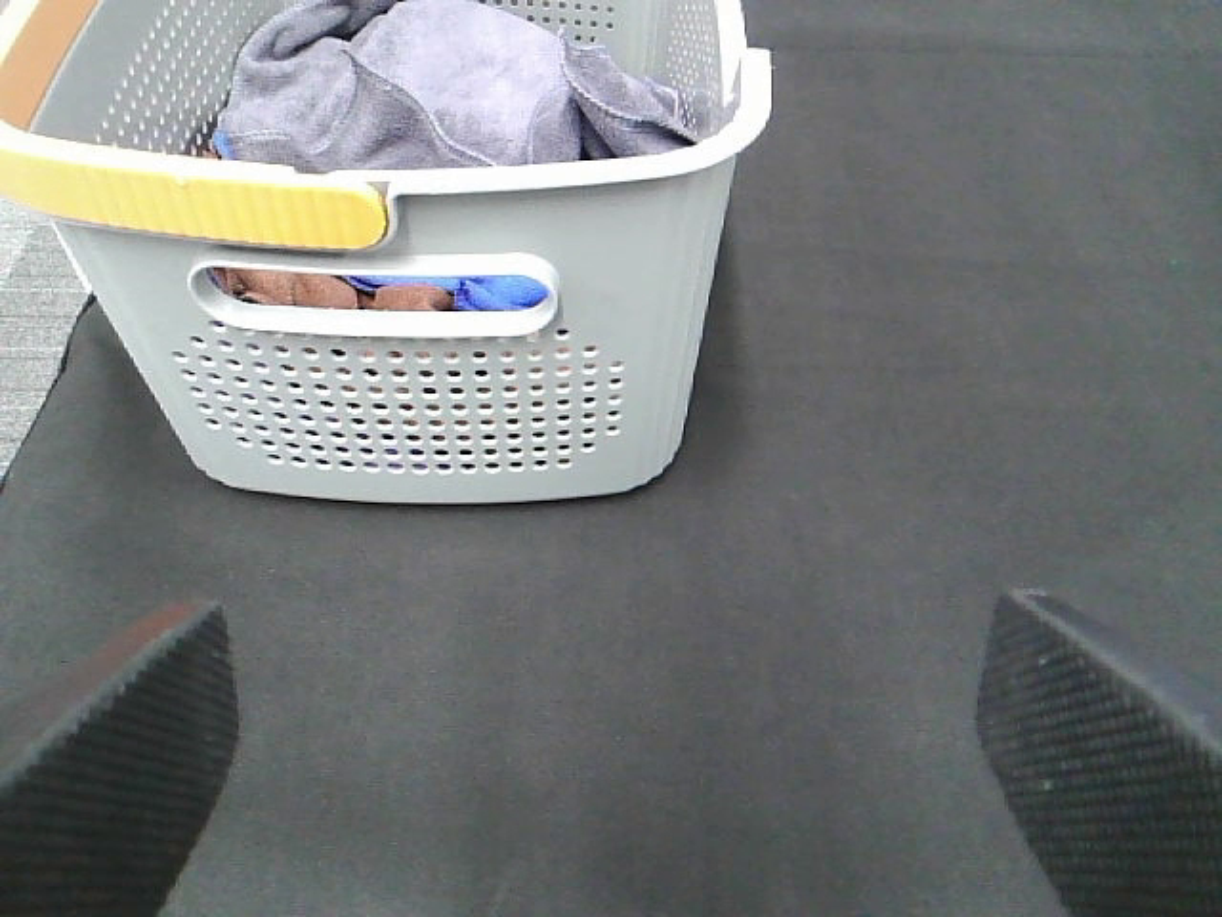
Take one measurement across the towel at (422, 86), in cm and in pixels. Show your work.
True size ~ 23.8 cm
Opposite edges: (231, 86), (667, 86)
Apparent size = 667 - 231 = 436 px
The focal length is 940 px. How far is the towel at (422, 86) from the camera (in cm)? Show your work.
Distance from the camera = focal length * true size / apparent size = 940 * 23.8 / 436 = 51.3 cm
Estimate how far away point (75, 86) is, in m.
0.354
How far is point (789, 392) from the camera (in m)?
0.483
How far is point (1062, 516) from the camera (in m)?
0.438
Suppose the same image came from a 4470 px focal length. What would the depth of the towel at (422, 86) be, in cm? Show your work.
Distance from the camera = focal length * true size / apparent size = 4470 * 23.8 / 436 = 244.0 cm
